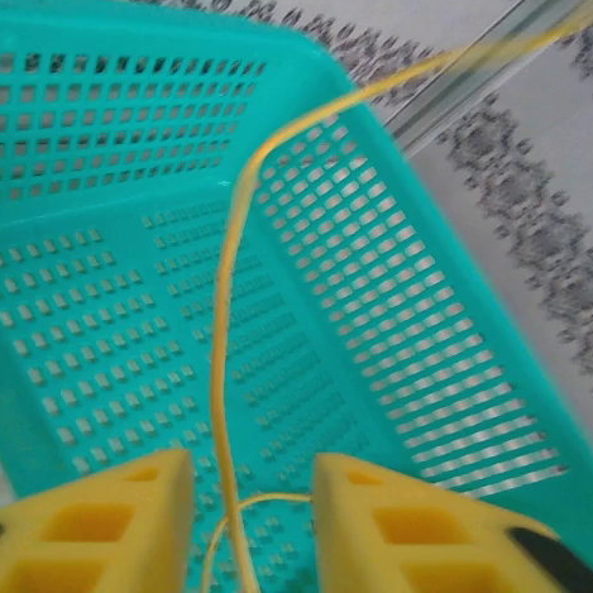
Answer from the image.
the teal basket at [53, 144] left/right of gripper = left
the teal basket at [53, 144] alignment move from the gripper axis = 9 centimeters to the left, 3 centimeters up
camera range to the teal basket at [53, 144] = 23 centimeters
